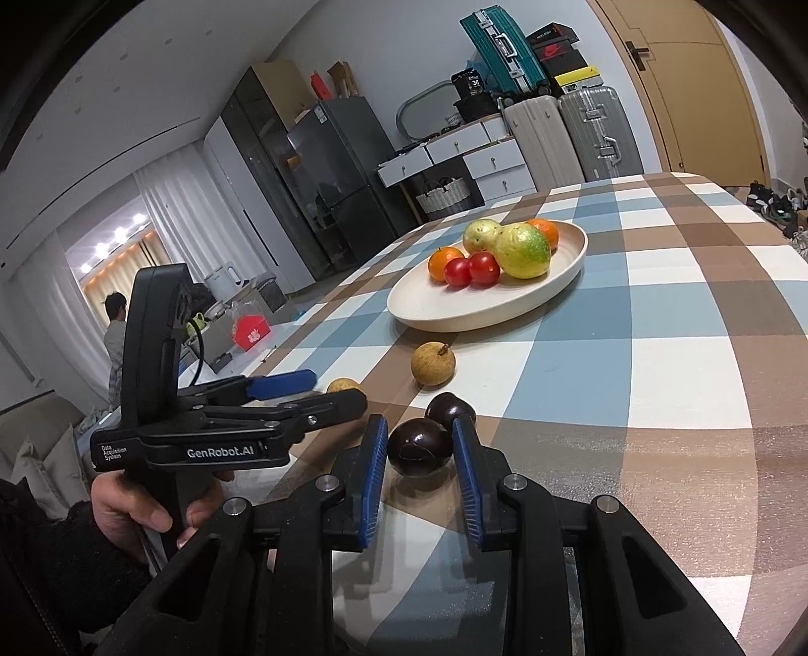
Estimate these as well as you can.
**Question:** To pick up the dark purple round fruit near [419, 447], how wide is it across in meters? Tell me briefly.
**Answer:** It's about 0.027 m across.

**Question:** Which one is closer to the lens, the dark purple round fruit near [419, 447] or the plate, in this image? Tell me briefly.
**Answer:** The dark purple round fruit is nearer.

